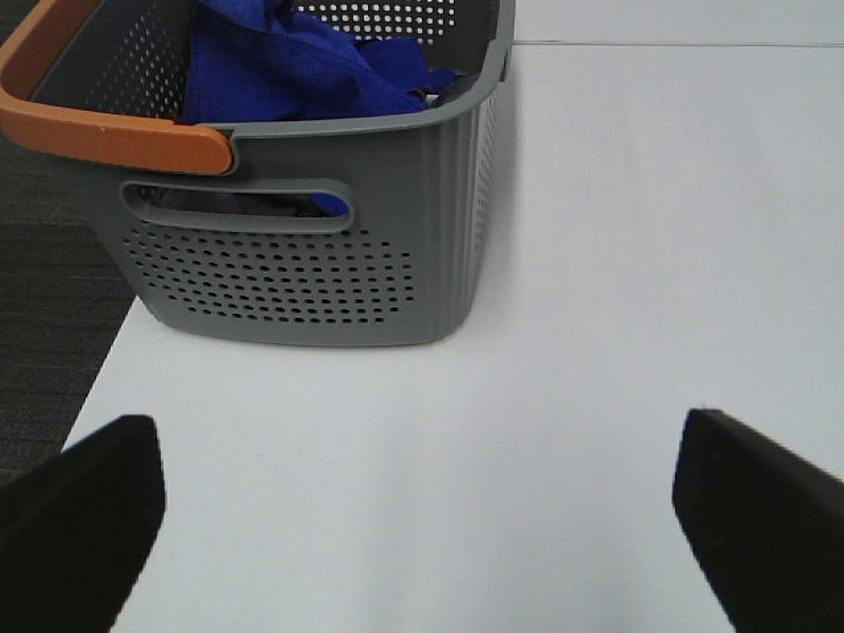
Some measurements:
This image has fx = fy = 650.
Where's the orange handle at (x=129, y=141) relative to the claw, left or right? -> Pretty sure it's left.
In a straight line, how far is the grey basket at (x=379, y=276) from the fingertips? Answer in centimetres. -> About 26.1 centimetres from the grey basket at (x=379, y=276).
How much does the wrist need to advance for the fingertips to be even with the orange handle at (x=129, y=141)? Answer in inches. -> Still 8.1 inches.
